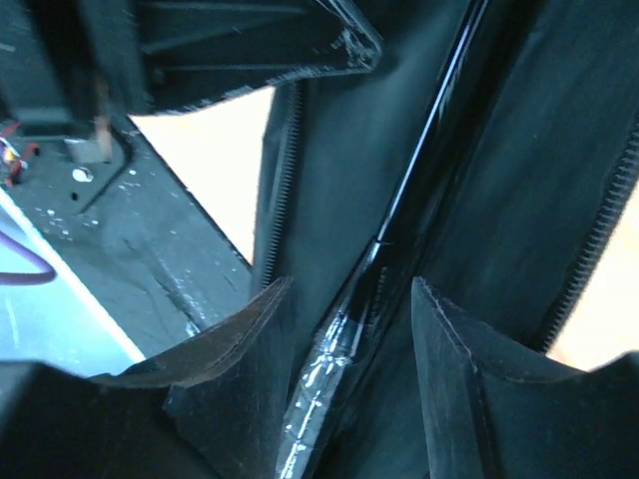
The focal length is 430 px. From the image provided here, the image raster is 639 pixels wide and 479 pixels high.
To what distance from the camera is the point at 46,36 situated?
0.090 m

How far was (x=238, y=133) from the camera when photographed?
27.6 cm

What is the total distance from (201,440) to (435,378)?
59mm

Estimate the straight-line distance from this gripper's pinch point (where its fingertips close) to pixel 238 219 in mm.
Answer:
156

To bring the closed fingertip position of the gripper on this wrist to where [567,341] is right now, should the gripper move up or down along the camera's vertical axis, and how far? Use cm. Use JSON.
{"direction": "down", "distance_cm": 4.4}

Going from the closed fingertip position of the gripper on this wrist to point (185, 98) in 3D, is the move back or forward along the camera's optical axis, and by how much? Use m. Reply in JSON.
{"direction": "back", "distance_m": 0.020}

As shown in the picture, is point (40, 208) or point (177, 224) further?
point (40, 208)

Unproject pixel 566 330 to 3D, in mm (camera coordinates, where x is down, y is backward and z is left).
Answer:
(55, -243, -147)

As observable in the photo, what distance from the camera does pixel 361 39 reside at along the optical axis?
141 mm

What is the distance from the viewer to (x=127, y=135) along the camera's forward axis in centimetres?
30.1

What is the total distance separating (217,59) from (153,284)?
0.746 ft

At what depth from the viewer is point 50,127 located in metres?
0.102

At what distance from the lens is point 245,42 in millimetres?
128

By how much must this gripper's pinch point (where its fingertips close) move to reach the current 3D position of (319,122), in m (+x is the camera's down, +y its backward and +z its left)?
(-0.063, -0.019, 0.006)

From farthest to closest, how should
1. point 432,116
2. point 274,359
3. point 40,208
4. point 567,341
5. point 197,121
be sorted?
point 40,208, point 197,121, point 567,341, point 432,116, point 274,359

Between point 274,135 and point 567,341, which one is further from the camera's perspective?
point 567,341

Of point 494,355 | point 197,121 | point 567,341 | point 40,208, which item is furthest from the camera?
point 40,208

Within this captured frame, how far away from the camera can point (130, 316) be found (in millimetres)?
332

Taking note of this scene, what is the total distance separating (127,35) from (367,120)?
0.089 metres

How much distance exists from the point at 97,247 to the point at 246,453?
28.4 centimetres

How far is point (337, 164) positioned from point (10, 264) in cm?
31.3

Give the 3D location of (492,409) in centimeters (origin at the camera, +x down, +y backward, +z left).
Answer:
(2.5, -6.0, -2.5)

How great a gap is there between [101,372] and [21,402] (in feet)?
1.195

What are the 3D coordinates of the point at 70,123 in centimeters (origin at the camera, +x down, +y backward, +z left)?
(-2.7, -10.2, 5.7)

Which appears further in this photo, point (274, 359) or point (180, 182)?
point (180, 182)

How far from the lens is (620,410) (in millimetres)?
36

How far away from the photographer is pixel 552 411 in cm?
4.5
